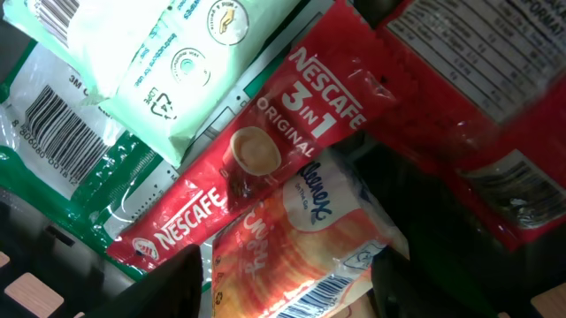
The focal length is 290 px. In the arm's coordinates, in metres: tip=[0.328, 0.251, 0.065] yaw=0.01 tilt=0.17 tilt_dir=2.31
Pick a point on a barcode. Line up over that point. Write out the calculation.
Barcode: at (69, 142)
Going straight down, the gripper lands at: (281, 260)
Error right in the image ≈ -0.101 m
Error up in the image ≈ 0.027 m
Image right, in the arm's axes = (cos(yaw), sin(yaw)) = (cos(0.01), sin(0.01)) = (1.000, 0.010)
Image up, in the arm's axes = (-sin(yaw), cos(yaw)) = (-0.010, 1.000)
Move = error right × image right + error up × image up = -0.101 × (1.000, 0.010) + 0.027 × (-0.010, 1.000) = (-0.101, 0.026) m
Goal = tip + move = (0.328, 0.251) + (-0.101, 0.026) = (0.227, 0.277) m
Length of the move = √((-0.101)² + 0.026²) = 0.104 m
Lined up before the move (within 0.02 m)? 0.104 ≥ 0.02, so no
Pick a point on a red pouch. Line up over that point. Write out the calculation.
Red pouch: at (337, 83)
Going straight down, the gripper lands at: (281, 260)
Error right in the image ≈ 0.015 m
Error up in the image ≈ 0.057 m
Image right, in the arm's axes = (cos(yaw), sin(yaw)) = (cos(0.01), sin(0.01)) = (1.000, 0.010)
Image up, in the arm's axes = (-sin(yaw), cos(yaw)) = (-0.010, 1.000)
Move = error right × image right + error up × image up = 0.015 × (1.000, 0.010) + 0.057 × (-0.010, 1.000) = (0.014, 0.057) m
Goal = tip + move = (0.328, 0.251) + (0.014, 0.057) = (0.342, 0.308) m
Length of the move = √(0.014² + 0.057²) = 0.059 m
Lined up before the move (within 0.02 m)? 0.059 ≥ 0.02, so no
